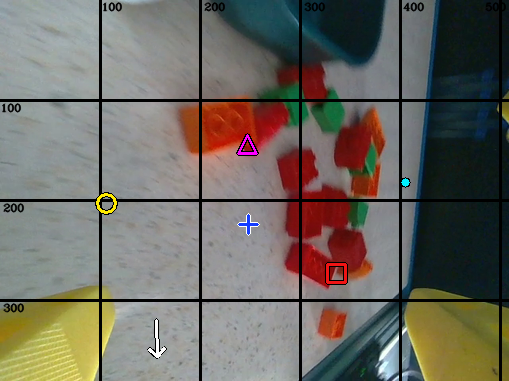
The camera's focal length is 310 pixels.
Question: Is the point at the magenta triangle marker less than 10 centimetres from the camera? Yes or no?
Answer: no

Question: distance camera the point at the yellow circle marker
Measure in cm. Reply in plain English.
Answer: 17.7 centimetres, roughly.

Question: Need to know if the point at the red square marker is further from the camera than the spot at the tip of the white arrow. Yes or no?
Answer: yes

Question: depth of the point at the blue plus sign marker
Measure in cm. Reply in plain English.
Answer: It's roughly 26.9 centimetres from the lens.

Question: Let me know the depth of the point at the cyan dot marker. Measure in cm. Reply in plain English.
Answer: That's 57.5 centimetres.

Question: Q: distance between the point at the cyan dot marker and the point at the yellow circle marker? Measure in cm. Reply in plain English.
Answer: ~54.1 centimetres

